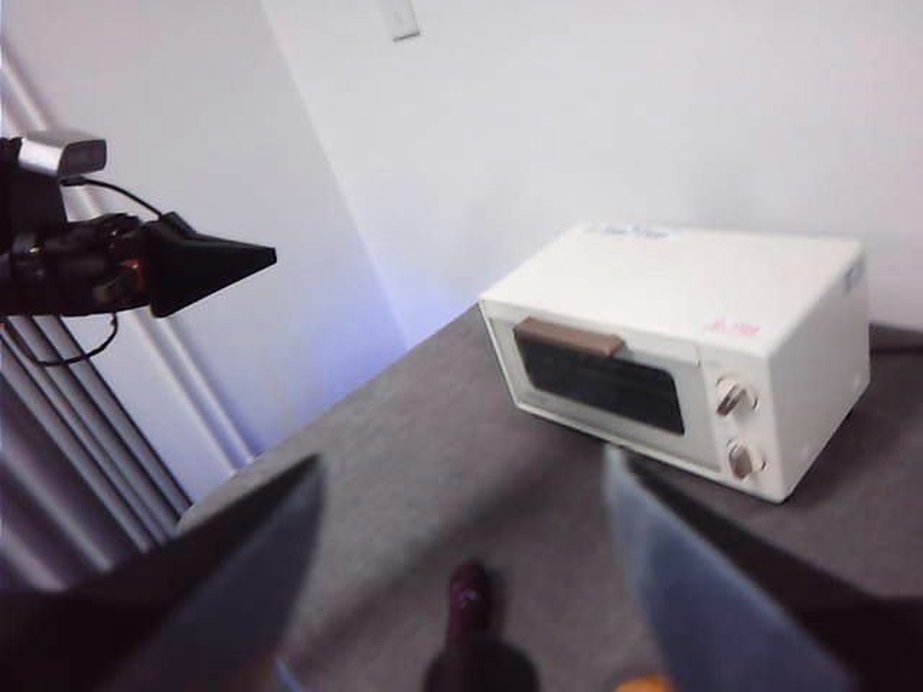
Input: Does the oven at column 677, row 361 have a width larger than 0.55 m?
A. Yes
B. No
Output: B
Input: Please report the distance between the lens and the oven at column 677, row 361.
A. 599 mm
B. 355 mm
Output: A
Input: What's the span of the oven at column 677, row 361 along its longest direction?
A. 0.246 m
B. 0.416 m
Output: B
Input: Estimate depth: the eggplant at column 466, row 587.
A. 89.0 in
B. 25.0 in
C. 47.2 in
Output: B
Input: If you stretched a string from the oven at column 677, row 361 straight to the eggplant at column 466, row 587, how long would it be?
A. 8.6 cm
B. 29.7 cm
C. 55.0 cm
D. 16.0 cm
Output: B
